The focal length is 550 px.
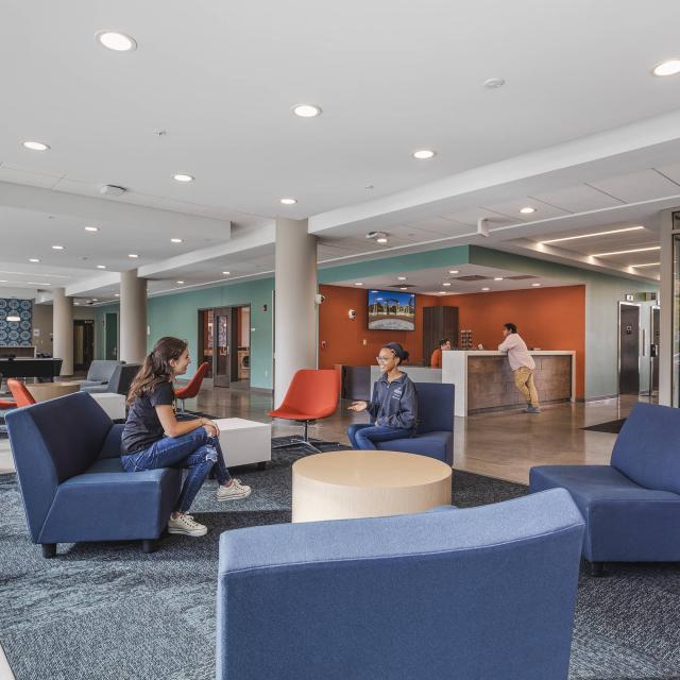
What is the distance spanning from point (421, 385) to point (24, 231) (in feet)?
23.4

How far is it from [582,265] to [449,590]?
11.9 meters

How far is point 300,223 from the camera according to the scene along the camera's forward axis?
8125 millimetres

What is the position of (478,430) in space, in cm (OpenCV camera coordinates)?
(199, 130, 784)

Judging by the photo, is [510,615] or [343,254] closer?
[510,615]

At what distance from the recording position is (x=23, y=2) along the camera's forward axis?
10.0 feet

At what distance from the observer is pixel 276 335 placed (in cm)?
802

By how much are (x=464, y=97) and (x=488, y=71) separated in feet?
1.28

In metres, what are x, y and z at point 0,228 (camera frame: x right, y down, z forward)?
(-5.30, -1.73, 8.55)

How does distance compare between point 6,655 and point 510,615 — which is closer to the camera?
point 510,615

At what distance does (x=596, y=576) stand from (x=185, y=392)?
6.91 metres

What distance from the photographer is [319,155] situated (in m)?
5.42

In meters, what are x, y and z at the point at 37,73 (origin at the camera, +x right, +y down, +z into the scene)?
(-2.11, -1.86, 3.83)

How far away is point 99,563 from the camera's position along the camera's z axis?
2990 mm

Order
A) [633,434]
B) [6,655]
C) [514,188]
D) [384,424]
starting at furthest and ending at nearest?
[514,188]
[384,424]
[633,434]
[6,655]

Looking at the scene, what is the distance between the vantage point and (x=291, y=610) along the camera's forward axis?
91 centimetres

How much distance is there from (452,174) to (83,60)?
150 inches

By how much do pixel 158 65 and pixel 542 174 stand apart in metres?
3.61

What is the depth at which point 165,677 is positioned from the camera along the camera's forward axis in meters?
1.99

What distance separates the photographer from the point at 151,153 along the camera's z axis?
214 inches

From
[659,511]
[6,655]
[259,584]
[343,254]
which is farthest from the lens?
[343,254]

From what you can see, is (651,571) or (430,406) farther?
(430,406)

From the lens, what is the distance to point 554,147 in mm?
5203
